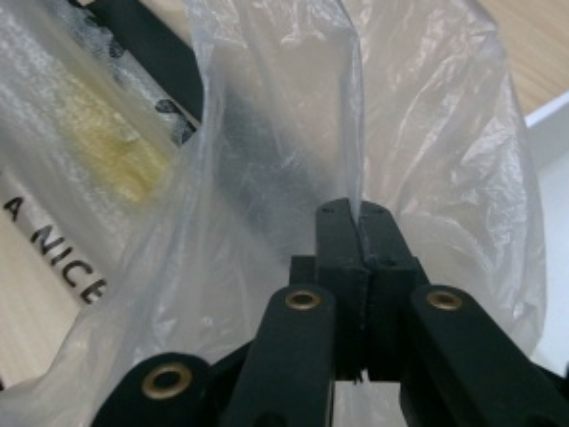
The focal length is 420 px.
Input: Is it the case that the point at x=539, y=345 is closer to the camera than the point at x=414, y=408? Return a boolean.
Output: false
Input: Is it the case that the point at x=548, y=131 is closer to the camera than the point at x=472, y=341? Return a boolean.
Output: false
Input: Is it the case that the point at x=479, y=341 is closer to the camera than the point at x=543, y=39? Return a boolean.
Output: true
